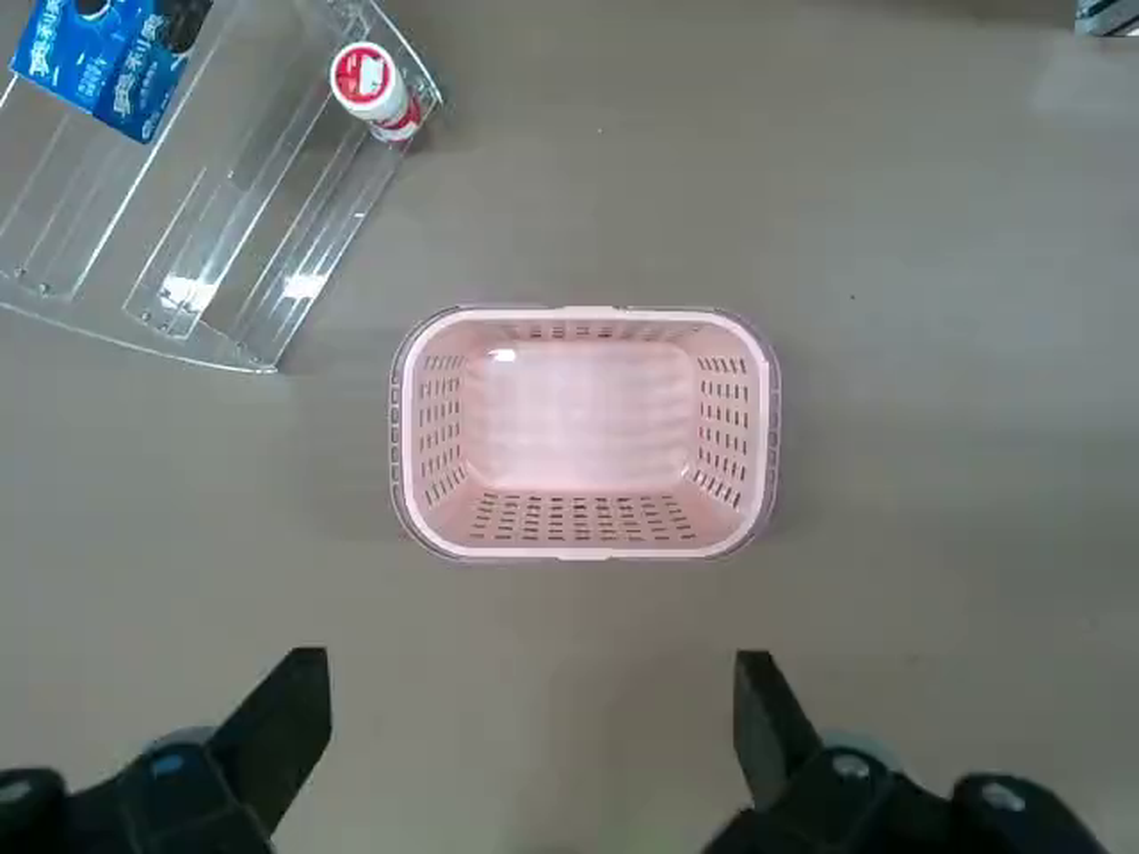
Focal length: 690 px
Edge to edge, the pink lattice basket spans 19.9 centimeters.
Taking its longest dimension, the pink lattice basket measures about 30.1 centimeters.
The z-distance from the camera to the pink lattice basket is 60.9 centimeters.
